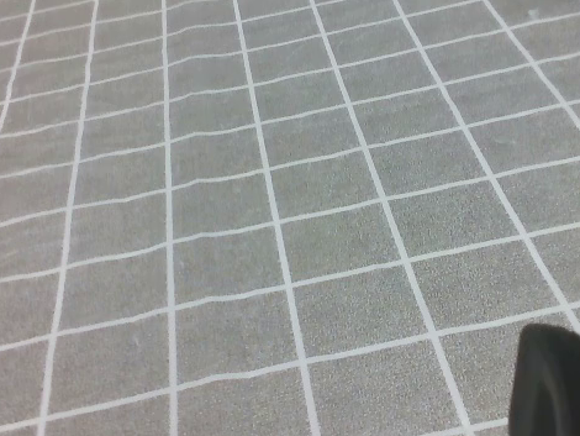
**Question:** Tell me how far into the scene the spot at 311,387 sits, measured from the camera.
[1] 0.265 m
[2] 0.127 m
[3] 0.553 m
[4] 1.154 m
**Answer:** [1]

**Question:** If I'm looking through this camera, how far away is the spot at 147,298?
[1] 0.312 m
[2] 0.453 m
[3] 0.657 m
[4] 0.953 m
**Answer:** [1]

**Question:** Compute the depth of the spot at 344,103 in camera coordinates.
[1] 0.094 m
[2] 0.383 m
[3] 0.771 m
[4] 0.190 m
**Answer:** [2]

